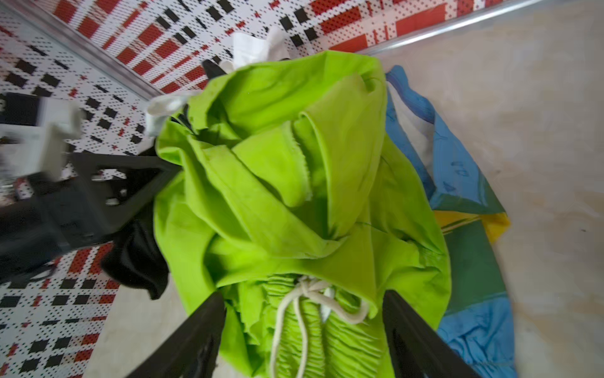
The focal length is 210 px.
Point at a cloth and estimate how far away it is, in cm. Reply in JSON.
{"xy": [294, 194], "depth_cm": 14.9}
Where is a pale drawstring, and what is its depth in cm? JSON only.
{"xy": [309, 286], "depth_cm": 16.1}
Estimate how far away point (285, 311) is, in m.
0.177
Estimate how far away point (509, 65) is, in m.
0.225
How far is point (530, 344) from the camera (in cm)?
15.3
